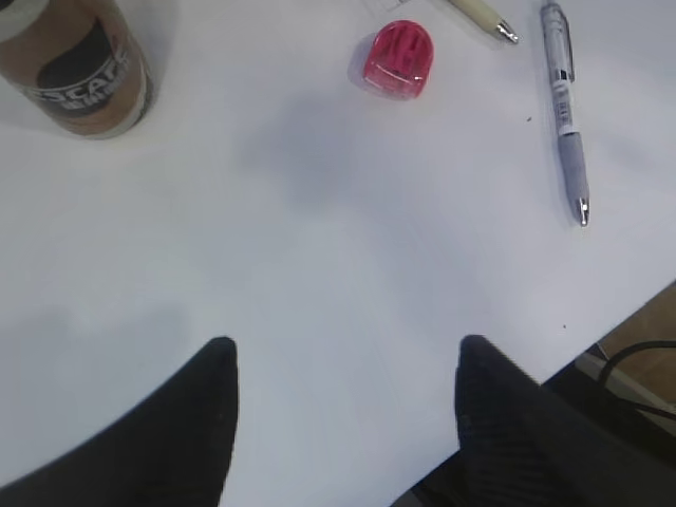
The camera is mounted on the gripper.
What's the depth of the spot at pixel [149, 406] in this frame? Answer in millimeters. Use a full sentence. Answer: The camera sees the spot at pixel [149, 406] at a depth of 87 millimeters.
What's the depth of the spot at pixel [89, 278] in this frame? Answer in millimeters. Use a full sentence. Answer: The camera sees the spot at pixel [89, 278] at a depth of 279 millimeters.
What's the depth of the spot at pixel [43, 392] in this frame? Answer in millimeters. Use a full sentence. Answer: The camera sees the spot at pixel [43, 392] at a depth of 269 millimeters.
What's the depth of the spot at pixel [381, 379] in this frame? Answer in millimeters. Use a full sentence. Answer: The camera sees the spot at pixel [381, 379] at a depth of 286 millimeters.
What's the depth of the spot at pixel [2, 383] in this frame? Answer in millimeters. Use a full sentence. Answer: The camera sees the spot at pixel [2, 383] at a depth of 268 millimeters.
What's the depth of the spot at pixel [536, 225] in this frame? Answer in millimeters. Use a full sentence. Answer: The camera sees the spot at pixel [536, 225] at a depth of 308 millimeters.
